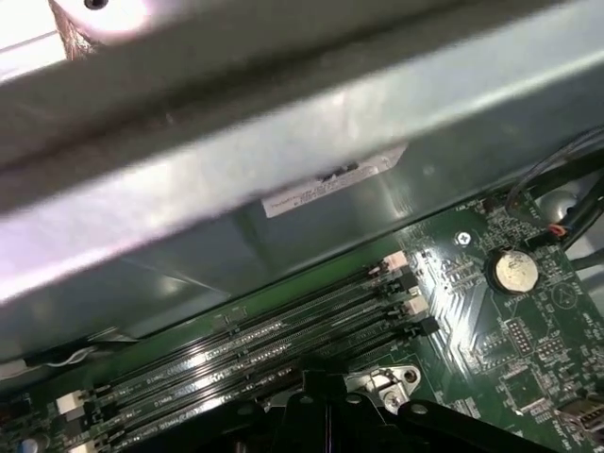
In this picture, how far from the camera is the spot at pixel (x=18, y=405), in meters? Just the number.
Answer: 0.167
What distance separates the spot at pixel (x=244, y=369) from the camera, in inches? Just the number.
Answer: 6.7
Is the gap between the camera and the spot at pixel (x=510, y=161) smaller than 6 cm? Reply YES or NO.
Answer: NO.
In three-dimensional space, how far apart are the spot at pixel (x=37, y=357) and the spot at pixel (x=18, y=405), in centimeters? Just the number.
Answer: 5.0
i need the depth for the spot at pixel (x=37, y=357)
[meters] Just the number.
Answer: 0.140
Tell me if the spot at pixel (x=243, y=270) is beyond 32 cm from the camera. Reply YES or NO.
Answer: NO.
